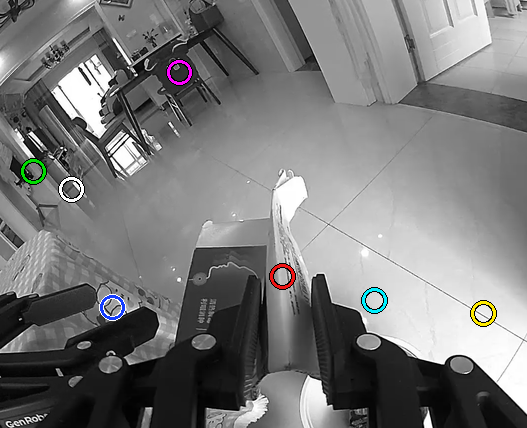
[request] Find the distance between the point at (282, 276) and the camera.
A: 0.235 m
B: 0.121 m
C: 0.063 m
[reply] B
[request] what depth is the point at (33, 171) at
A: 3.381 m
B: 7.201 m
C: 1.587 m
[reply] A
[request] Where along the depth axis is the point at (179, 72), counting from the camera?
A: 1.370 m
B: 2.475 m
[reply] B
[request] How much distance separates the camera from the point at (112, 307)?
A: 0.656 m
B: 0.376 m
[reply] B
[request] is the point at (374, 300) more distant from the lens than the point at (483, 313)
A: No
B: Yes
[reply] B
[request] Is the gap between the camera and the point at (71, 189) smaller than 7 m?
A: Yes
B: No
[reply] A
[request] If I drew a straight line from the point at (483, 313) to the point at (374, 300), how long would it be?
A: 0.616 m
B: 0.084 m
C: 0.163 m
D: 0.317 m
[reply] D
